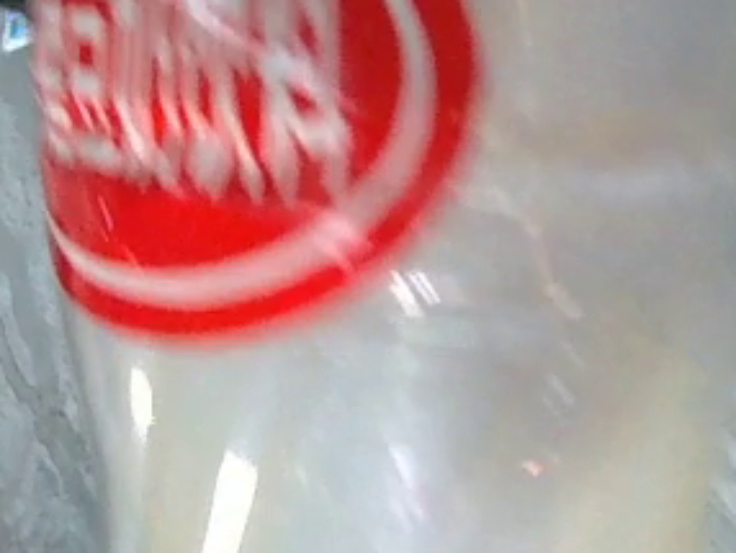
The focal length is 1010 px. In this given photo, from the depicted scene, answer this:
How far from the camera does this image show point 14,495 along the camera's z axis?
0.343 m

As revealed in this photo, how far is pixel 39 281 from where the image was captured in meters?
0.369

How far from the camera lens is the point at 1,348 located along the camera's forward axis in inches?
14.47

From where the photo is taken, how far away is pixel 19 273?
375 mm

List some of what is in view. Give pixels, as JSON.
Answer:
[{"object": "round red label", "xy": [232, 52]}]

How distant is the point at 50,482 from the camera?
0.338 metres
